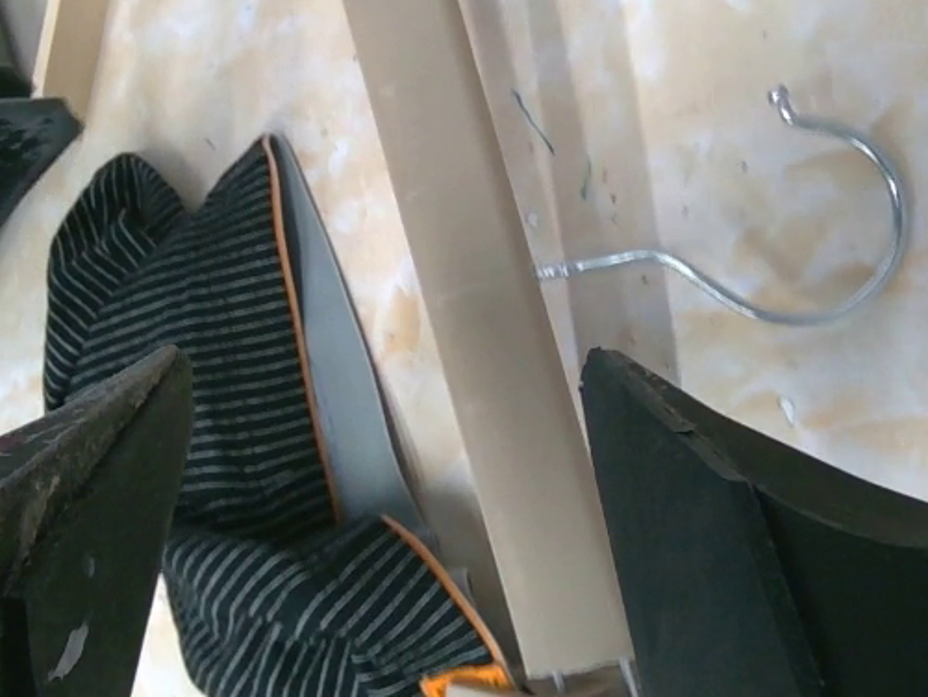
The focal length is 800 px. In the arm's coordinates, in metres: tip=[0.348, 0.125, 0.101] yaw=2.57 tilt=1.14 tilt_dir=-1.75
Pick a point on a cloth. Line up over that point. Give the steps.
Cloth: pixel (325, 612)
Spot straight below the gripper: (546, 367)
Offset right in the picture ≈ -0.057 m
Offset up in the picture ≈ -0.064 m
Picture right, in the arm's axes = (cos(yaw), sin(yaw)) = (cos(2.57), sin(2.57)) = (-0.841, 0.541)
Picture up, in the arm's axes = (-sin(yaw), cos(yaw)) = (-0.541, -0.841)
Move = offset right · picture right + offset up · picture up = -0.057 · (-0.841, 0.541) + (-0.064) · (-0.541, -0.841) = (0.083, 0.023) m
Goal = tip + move = (0.348, 0.125) + (0.083, 0.023) = (0.431, 0.148) m
Length of the move = √(0.083² + 0.023²) = 0.086 m
Lined up before moving (within 0.02 m)? 0.086 ≥ 0.02, so no
